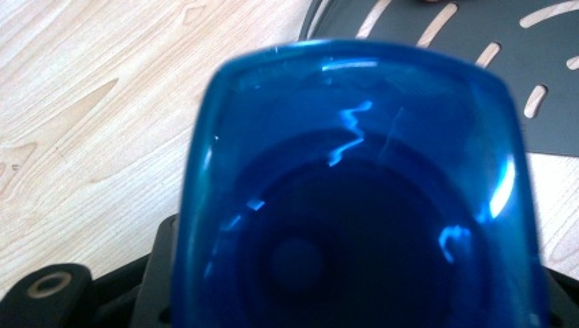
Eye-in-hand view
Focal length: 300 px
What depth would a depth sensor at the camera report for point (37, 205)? Relative to the camera, point (37, 205) sits at a depth of 201 mm.
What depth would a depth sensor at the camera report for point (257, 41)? Relative to the camera, point (257, 41) sits at a depth of 213 mm.
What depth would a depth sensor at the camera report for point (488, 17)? Relative to the camera, point (488, 17) sits at a depth of 205 mm.
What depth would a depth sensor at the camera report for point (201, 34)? Relative to the camera, point (201, 34) sits at a depth of 217 mm.
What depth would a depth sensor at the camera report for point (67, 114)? Relative to the camera, point (67, 114) sits at a depth of 212 mm.
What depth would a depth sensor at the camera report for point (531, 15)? Relative to the camera, point (531, 15) sits at a depth of 203 mm.
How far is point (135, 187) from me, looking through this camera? Judging by eye, point (135, 187) is 199 mm from the camera.
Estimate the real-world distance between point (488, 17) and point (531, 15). Measured in 3D, the distance from point (488, 17) to point (531, 15) is 29 mm.
